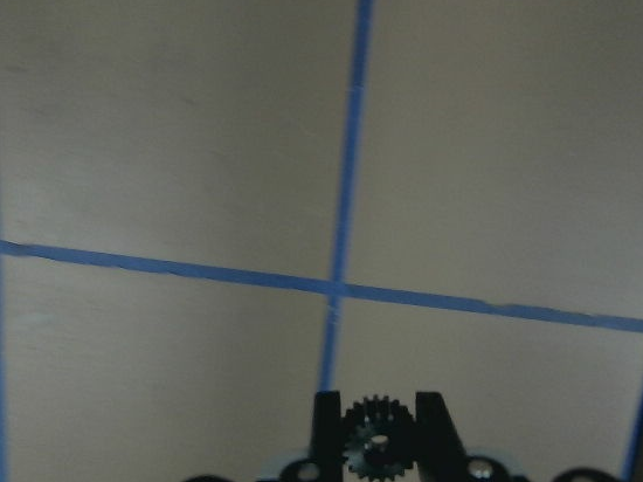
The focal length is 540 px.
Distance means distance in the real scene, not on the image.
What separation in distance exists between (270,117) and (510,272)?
0.644ft

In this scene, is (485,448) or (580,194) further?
(485,448)

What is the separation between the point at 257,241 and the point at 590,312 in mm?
242

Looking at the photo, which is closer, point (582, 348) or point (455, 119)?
point (455, 119)

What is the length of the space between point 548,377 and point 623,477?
109mm

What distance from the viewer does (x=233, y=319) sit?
39.2 cm

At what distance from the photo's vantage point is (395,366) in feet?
1.305

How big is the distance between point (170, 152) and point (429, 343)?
225 millimetres

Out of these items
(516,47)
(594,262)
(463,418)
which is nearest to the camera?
(516,47)

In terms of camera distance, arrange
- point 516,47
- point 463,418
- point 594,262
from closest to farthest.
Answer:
point 516,47, point 594,262, point 463,418

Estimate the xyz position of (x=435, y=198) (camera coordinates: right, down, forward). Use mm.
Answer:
(78, -29, 367)

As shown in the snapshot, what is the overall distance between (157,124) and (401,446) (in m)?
0.283

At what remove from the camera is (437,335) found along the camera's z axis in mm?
391

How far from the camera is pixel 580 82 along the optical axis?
0.347 m

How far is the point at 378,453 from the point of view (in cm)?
14.5

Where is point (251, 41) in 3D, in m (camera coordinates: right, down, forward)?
(-0.044, -0.127, 0.346)

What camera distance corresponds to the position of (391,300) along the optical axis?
1.264ft

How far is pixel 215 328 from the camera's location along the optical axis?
0.394 metres

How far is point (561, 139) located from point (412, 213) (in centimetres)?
11.0

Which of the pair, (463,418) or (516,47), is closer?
(516,47)

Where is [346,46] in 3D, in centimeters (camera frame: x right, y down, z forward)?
(1.6, -12.4, 34.5)

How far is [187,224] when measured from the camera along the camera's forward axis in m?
0.376

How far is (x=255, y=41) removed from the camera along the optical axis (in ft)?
1.134
